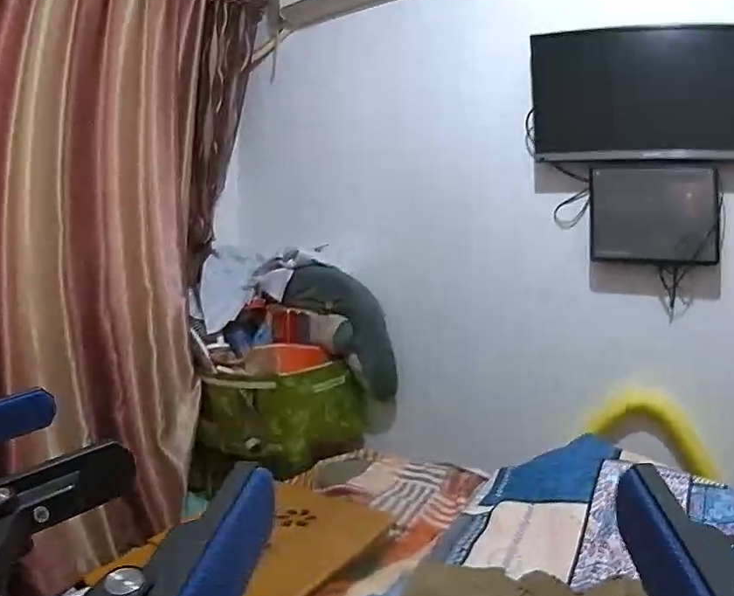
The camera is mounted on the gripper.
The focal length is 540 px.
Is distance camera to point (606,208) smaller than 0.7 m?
No.
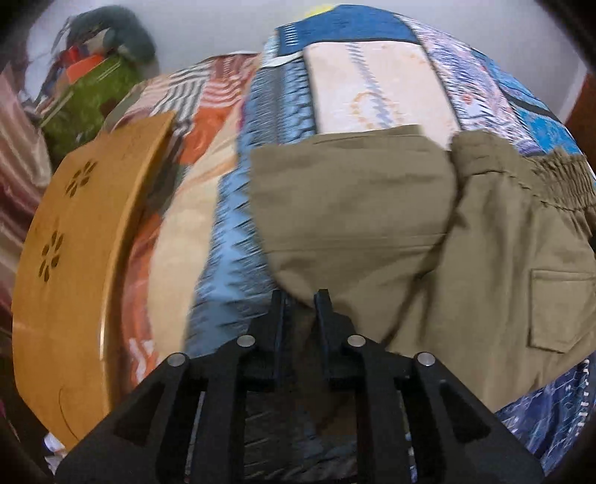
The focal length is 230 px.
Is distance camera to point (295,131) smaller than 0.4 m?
Yes.
